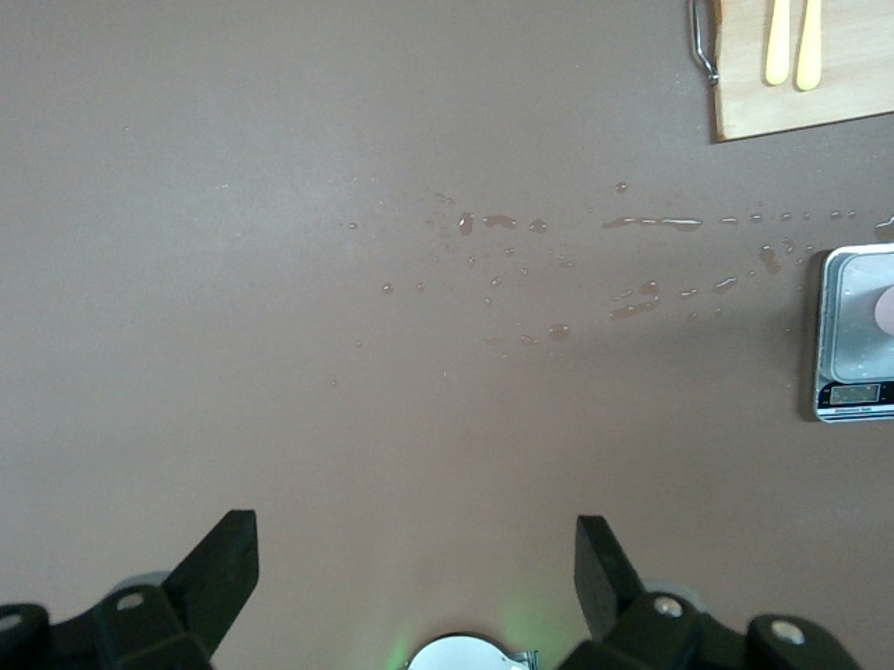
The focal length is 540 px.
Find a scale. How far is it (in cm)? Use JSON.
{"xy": [855, 341], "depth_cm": 58.8}
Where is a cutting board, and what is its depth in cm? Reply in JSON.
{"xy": [855, 90], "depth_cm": 55.8}
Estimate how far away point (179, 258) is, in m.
0.619
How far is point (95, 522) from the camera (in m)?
0.698
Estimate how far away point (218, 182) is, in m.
0.599
